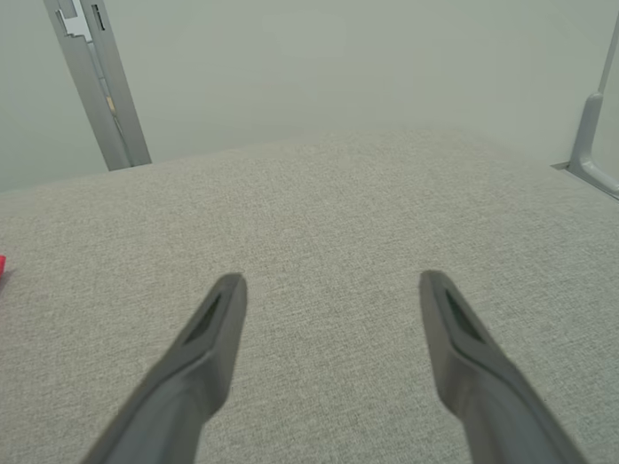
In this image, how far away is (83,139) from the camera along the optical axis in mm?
737

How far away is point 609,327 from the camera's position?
0.25m

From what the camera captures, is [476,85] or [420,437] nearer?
[420,437]

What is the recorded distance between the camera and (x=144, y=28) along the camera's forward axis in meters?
0.68

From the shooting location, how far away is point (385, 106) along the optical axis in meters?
0.86

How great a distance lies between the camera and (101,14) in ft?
2.16

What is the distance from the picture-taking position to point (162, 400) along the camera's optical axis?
7.2cm

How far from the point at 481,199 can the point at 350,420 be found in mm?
233

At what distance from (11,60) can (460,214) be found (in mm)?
682

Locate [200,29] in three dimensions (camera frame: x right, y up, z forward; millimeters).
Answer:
(-174, 322, 706)

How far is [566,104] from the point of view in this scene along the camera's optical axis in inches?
38.52

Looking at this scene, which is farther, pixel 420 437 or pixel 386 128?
pixel 386 128

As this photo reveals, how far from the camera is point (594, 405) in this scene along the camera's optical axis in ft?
0.69

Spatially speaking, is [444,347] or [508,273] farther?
[508,273]

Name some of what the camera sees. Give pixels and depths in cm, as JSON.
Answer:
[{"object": "grey post", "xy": [86, 58], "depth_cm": 68.0}]

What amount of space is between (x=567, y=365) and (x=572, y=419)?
0.102 feet

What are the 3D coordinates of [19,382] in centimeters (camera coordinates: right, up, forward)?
(-15.6, -8.1, 22.9)

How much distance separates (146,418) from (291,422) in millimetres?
154
